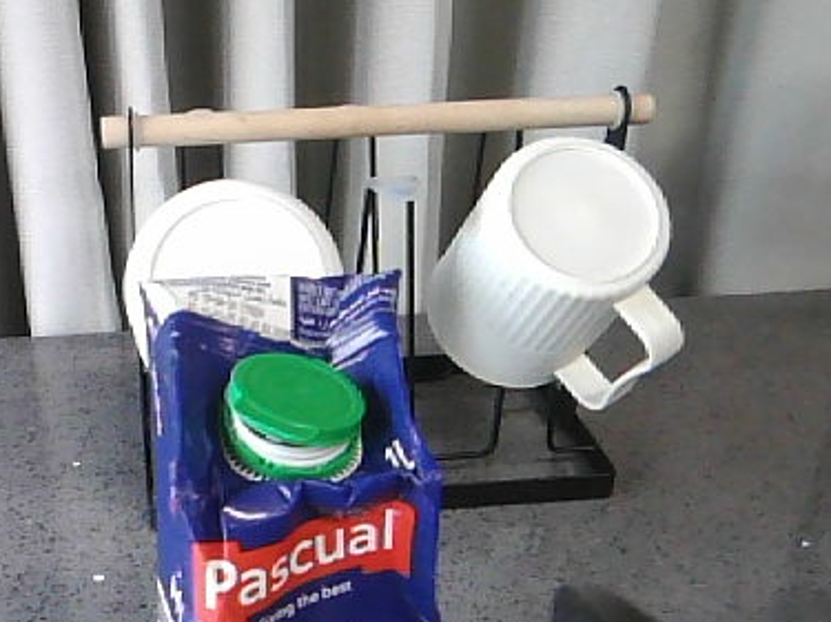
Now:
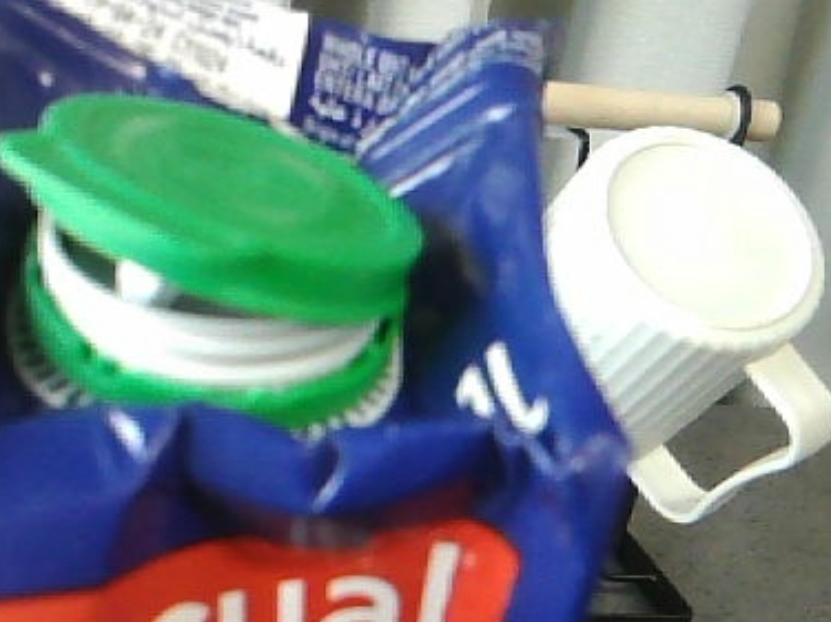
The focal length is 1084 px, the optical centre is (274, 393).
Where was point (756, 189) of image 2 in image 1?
[616, 175]
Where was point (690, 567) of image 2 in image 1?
[625, 435]
